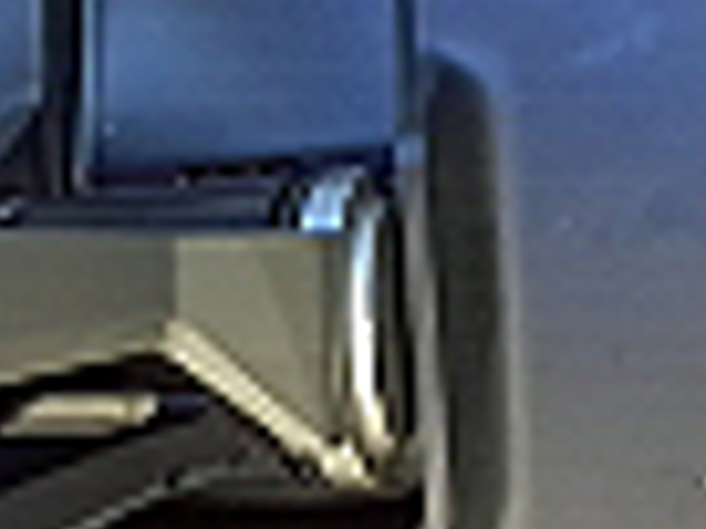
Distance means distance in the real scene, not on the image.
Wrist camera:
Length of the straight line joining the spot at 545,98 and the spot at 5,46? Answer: 27.9 centimeters.
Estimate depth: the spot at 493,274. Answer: 38.4 centimeters.
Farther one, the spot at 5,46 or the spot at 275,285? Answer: The spot at 5,46.
